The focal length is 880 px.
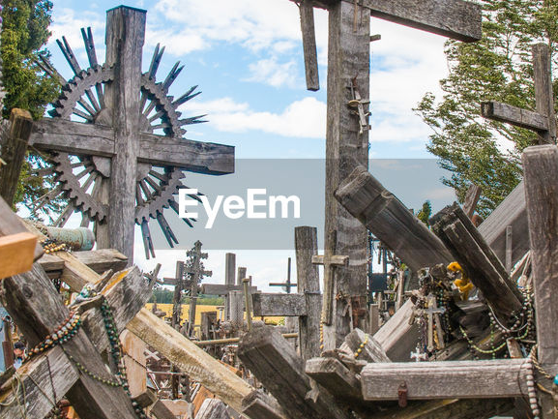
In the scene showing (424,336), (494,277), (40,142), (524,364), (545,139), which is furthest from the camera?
(545,139)

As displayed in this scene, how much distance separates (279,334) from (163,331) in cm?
144

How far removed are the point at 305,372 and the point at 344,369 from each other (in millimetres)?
203

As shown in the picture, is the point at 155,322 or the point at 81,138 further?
the point at 81,138

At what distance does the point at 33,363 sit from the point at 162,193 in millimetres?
5287

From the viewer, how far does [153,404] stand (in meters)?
4.56

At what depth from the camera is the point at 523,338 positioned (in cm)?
472

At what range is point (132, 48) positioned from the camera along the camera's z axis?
8588 millimetres

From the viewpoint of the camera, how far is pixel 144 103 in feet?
29.1

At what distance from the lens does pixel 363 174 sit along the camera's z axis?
453 cm

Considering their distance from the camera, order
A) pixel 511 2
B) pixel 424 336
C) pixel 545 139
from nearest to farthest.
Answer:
pixel 424 336
pixel 545 139
pixel 511 2

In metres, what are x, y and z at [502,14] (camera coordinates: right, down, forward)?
(6.67, -5.80, 25.94)

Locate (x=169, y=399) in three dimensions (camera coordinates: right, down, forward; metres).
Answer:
(-1.23, 2.15, 10.11)

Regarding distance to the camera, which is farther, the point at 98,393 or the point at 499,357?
the point at 499,357

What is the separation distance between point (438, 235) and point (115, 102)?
4704 mm

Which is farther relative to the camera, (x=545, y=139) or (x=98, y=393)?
(x=545, y=139)

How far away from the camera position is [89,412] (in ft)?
12.9

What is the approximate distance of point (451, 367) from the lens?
3603 mm

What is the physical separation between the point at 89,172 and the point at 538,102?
510cm

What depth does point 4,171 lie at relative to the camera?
4928mm

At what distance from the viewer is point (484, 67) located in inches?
1016

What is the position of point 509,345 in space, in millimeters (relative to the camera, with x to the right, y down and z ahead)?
(1247, 739, 4716)

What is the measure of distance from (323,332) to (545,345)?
3.04m
